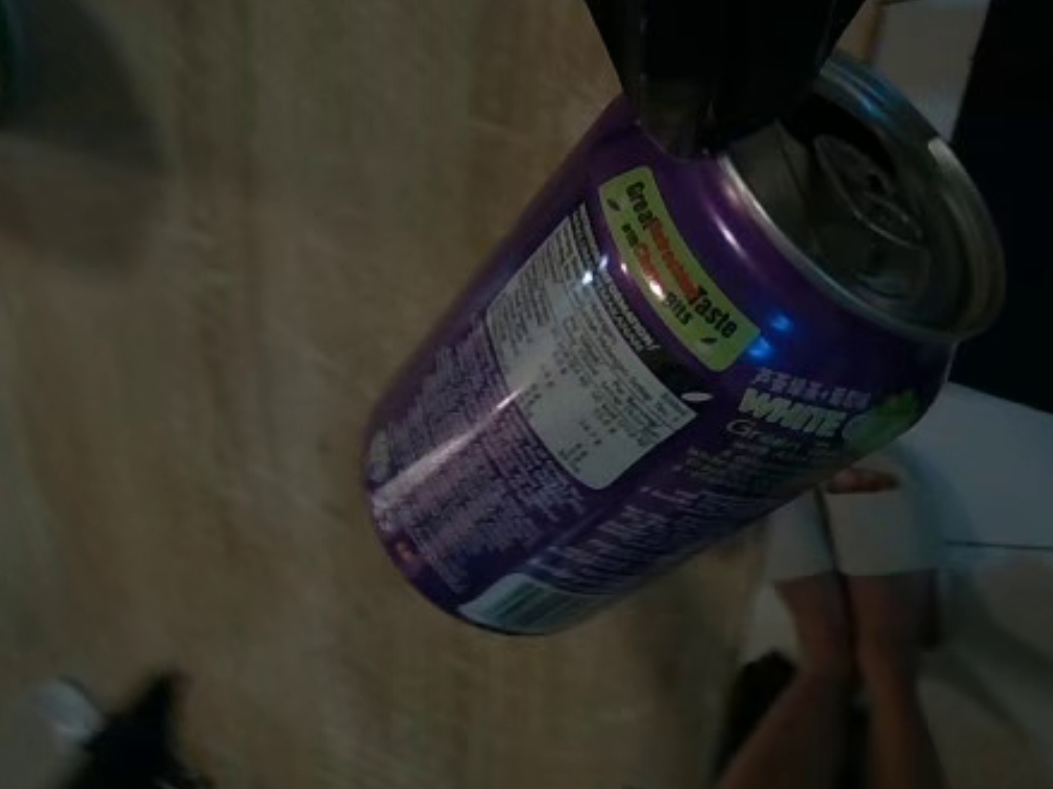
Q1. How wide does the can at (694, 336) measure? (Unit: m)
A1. 0.059 meters.

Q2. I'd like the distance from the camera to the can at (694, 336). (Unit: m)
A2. 0.118 meters.

